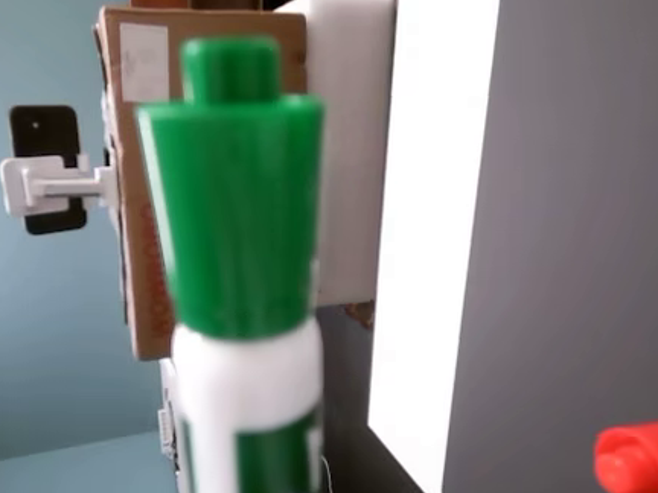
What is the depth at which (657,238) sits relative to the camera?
0.775 ft

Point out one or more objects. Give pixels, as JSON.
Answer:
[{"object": "green marker", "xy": [242, 403]}]

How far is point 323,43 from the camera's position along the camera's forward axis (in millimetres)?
669

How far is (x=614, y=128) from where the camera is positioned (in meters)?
0.25

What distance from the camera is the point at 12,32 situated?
2541 mm

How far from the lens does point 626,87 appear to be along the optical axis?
0.801ft

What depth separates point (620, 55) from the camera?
0.25m

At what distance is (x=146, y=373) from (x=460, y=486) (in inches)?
130.72

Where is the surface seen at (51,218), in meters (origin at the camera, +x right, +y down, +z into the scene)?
(-0.373, -0.039, 0.681)

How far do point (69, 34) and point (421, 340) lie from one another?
287.2 cm

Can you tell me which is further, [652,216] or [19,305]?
[19,305]

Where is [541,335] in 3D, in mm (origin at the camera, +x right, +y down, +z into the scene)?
(115, 49, 301)

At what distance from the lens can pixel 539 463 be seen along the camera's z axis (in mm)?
311

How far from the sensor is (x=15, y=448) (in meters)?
3.18

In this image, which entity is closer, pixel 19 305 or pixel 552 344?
pixel 552 344

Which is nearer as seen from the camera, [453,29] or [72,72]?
[453,29]

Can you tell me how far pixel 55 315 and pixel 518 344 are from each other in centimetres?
324.4
